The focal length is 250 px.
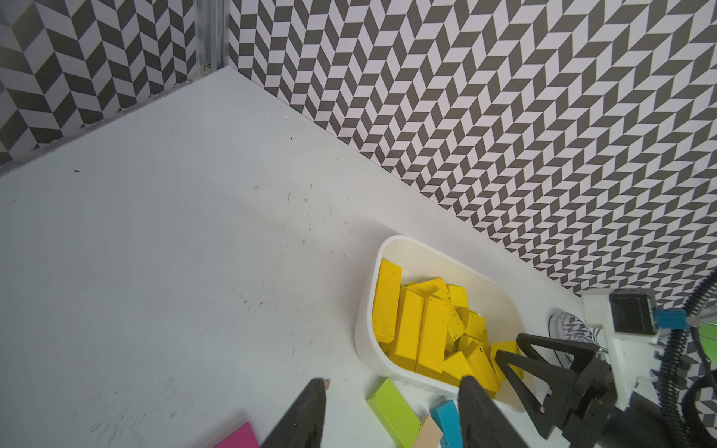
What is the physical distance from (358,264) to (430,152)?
0.261 metres

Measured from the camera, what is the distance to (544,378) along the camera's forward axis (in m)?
0.241

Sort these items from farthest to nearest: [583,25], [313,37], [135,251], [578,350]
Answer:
[313,37], [583,25], [578,350], [135,251]

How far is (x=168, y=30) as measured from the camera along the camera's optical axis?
0.348 m

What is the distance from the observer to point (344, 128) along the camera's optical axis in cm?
48.4

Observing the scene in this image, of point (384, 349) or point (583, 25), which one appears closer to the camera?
point (384, 349)

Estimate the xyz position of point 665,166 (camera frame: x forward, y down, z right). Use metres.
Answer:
(0.425, -0.118, 0.486)

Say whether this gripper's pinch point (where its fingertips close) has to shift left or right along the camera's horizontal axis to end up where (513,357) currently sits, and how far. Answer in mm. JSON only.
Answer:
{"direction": "right", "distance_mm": 147}

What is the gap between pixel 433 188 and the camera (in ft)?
1.749

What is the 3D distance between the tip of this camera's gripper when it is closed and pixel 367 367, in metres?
0.212

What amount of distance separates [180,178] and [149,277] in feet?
0.394

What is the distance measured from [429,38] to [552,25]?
16.0cm

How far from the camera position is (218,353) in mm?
232

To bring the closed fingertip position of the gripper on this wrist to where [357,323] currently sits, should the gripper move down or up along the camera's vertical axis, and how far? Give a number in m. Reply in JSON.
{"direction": "down", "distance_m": 0.041}

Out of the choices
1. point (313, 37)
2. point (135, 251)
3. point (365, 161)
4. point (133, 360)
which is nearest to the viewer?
point (133, 360)

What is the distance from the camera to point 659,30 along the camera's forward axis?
0.320m

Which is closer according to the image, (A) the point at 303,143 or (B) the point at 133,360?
(B) the point at 133,360

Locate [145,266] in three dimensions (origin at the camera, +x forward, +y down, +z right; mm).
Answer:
(238, 25, -222)

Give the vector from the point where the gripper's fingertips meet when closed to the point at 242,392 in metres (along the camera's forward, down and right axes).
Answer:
(0.131, 0.080, -0.124)

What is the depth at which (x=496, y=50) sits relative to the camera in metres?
0.363

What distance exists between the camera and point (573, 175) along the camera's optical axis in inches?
18.28

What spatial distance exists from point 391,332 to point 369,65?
1.254 feet

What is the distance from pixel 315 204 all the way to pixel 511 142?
0.355 metres

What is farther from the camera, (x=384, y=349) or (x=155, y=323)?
(x=384, y=349)

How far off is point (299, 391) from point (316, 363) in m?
0.029

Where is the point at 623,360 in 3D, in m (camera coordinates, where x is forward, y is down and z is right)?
(0.208, 0.094, 0.203)

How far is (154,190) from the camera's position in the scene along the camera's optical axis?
0.903 feet
